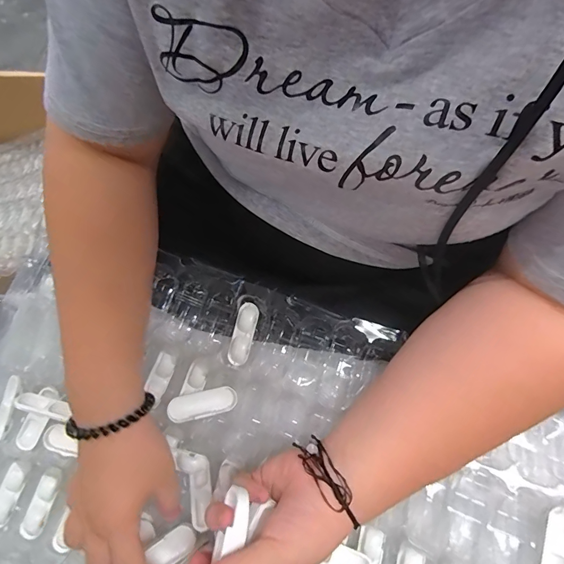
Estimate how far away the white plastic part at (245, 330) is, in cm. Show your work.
Edge pixels: (251, 302), (235, 366)
Real size ≈ 6.7 cm
Size in pixels = sqrt((251 - 235)^2 + (366 - 302)^2) = 66 px
Focal length ≈ 370 px
Depth = focal length * real size / size in pixels = 370 * 6.7 / 66 = 37.6 cm
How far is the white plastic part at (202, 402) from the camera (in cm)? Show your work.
Edge pixels: (166, 412), (237, 397)
Real size ≈ 7.0 cm
Size in pixels = sqrt((237 - 166)^2 + (412 - 397)^2) = 73 px
Depth = focal length * real size / size in pixels = 370 * 7.0 / 73 = 35.5 cm
